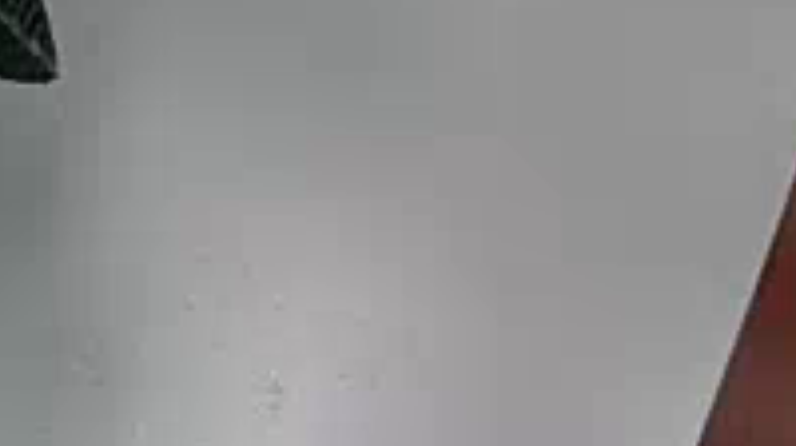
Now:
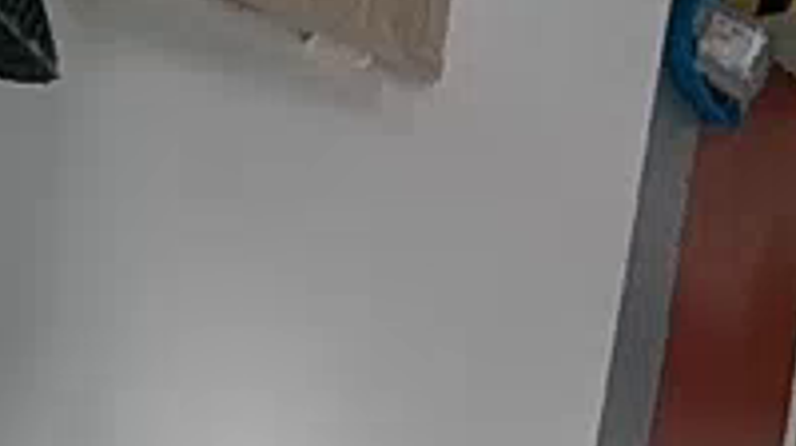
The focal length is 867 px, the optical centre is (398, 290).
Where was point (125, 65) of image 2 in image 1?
out of view
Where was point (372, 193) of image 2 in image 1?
out of view
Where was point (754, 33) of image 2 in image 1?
out of view
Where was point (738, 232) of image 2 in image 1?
out of view
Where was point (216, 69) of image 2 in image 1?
out of view
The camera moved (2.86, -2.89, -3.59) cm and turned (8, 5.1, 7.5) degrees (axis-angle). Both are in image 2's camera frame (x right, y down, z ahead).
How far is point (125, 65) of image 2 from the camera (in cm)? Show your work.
Same point in image 1: out of view, so can't triangulate
Depth by eye ~ 27.1 cm
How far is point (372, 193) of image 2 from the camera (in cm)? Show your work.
Same point in image 1: out of view, so can't triangulate
Depth by eye ~ 34.7 cm
